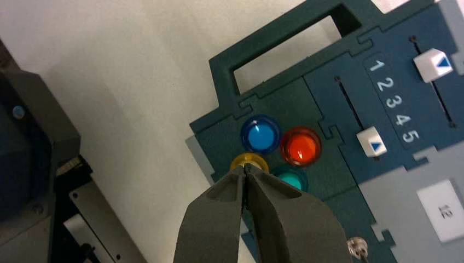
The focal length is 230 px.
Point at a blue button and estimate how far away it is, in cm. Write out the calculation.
Pixel: (261, 136)
Edges: (240, 131), (279, 136)
Apparent size = √((279 - 240)² + (136 - 131)²) = 39 px
Actual size ≈ 3.2 cm
Depth = focal length × actual size / apparent size = 230 × 3.2 / 39 = 18.9 cm
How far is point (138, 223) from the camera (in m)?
0.325
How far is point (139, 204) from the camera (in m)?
0.319
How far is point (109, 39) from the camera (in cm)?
28.4
